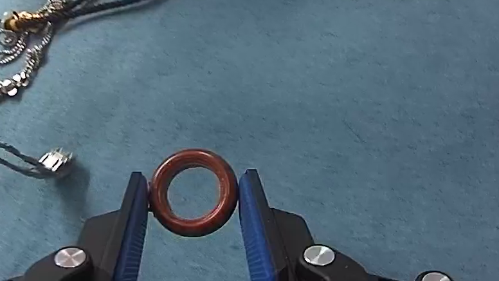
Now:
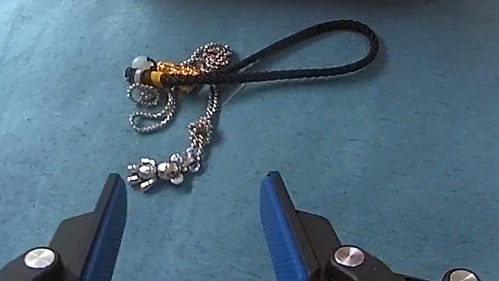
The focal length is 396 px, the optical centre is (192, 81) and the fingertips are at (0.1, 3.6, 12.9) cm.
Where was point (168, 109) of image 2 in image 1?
[19, 46]
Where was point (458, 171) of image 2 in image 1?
[223, 69]
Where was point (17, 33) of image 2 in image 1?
out of view
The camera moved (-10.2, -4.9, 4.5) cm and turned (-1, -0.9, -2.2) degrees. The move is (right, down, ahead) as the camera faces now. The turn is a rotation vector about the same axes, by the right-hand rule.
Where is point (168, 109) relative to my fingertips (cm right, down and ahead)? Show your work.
In image 1: (19, 46)
Lens distortion: too large to triangulate
Depth ~ 21.1 cm
Right of the camera = (x - centre x) * depth / focal length = (168 - 192) * 21.1 / 396 = -1.3 cm
Down from the camera = (y - centre y) * depth / focal length = (109 - 81) * 21.1 / 396 = 1.5 cm
Offset = (right, down, depth) - fingertips = (-1.3, 1.5, 21.1) - (0.1, 3.6, 12.9) = (-1.4, -2.1, 8.2) cm
Between the fingers? no
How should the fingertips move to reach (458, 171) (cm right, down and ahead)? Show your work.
In image 1: (223, 69)
Lens distortion: too large to triangulate
Depth ~ 14.6 cm
Right of the camera ~ 12.0 cm
Down from the camera ~ 4.0 cm
Offset = (right, down, depth) - fingertips = (12.0, 4.0, 14.6) - (0.1, 3.6, 12.9) = (11.9, 0.4, 1.7) cm
Between the fingers? no
